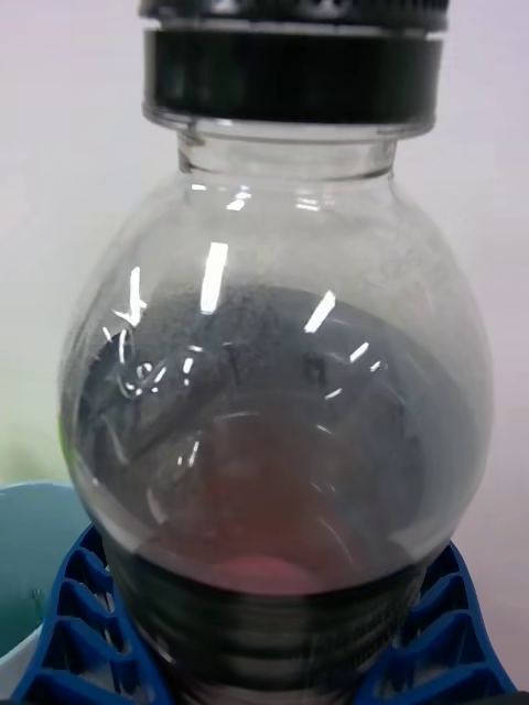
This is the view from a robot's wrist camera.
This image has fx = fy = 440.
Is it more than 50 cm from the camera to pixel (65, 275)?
No
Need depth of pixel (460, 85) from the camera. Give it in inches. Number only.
10.3
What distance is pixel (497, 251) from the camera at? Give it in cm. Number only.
29.6
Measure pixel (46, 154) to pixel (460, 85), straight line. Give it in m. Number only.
0.275
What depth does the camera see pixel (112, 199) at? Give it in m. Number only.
0.311
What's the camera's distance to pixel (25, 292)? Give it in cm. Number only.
34.5
